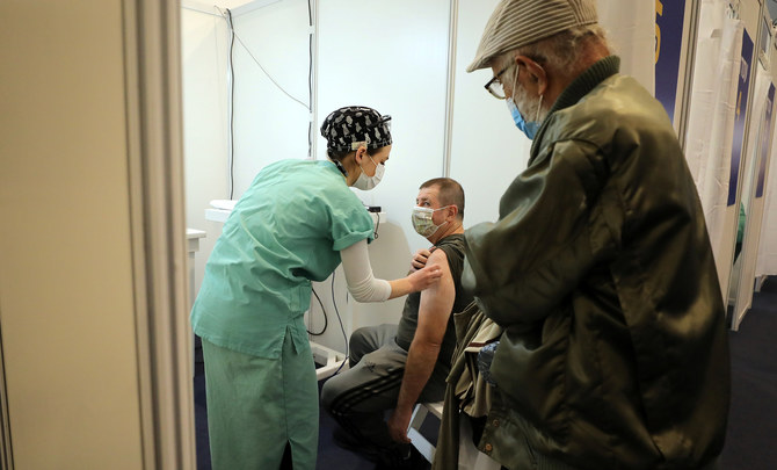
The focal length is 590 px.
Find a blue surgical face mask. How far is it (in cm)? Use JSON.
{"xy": [518, 117], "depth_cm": 124.2}
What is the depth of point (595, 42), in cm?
105.2
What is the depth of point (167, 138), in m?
0.801
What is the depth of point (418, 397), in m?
1.836
